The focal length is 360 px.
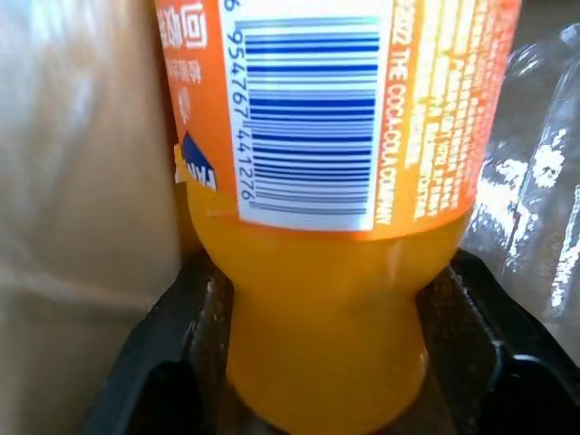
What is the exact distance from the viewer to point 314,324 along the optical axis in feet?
0.234

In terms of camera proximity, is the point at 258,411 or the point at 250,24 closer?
the point at 250,24

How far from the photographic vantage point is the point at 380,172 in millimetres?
55

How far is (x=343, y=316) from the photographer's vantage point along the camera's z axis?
7.0 centimetres

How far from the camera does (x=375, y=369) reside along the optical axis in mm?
83

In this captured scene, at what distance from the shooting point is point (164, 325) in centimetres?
6.2

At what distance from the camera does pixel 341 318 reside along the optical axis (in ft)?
0.229

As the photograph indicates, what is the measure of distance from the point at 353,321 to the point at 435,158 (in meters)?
0.035

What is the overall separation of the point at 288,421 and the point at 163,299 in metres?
0.052

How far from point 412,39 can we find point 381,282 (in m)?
0.039

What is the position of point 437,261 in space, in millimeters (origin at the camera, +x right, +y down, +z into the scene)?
(28, 8, 66)

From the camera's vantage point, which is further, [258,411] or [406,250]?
[258,411]

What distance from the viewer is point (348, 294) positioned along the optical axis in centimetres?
6.5

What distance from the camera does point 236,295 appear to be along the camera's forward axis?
2.98 inches

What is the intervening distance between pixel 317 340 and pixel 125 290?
41mm

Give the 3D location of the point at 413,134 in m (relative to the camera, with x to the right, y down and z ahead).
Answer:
(0.019, -0.013, 0.054)

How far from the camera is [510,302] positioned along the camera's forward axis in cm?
6.4

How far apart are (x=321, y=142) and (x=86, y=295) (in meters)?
0.053

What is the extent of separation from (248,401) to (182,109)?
0.075 m

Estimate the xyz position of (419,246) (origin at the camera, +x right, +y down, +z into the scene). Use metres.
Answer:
(0.023, 0.005, 0.062)

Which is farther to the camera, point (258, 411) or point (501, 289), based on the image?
point (258, 411)
